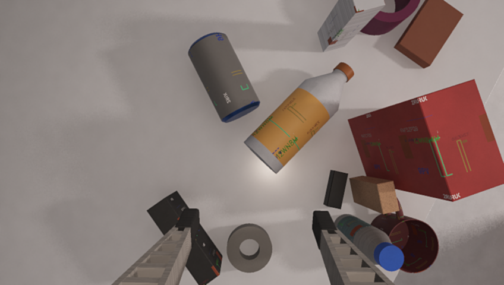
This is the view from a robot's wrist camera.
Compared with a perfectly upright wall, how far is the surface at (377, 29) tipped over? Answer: 0 deg
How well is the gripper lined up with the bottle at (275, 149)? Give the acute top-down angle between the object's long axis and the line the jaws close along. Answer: 46 deg
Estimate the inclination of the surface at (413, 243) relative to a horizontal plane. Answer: 85 deg
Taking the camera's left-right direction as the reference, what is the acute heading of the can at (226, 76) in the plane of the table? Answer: 63 deg
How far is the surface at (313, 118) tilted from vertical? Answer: 67 deg
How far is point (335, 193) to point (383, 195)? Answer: 84mm
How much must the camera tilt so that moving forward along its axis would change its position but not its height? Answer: 86 deg
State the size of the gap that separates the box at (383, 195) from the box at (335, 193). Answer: 10mm
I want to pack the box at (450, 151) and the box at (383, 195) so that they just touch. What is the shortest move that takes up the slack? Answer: 6mm
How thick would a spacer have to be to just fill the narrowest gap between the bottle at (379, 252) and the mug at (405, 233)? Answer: 10mm
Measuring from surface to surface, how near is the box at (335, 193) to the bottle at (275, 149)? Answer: 66mm
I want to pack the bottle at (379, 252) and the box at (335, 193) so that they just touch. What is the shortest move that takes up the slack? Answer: 15mm
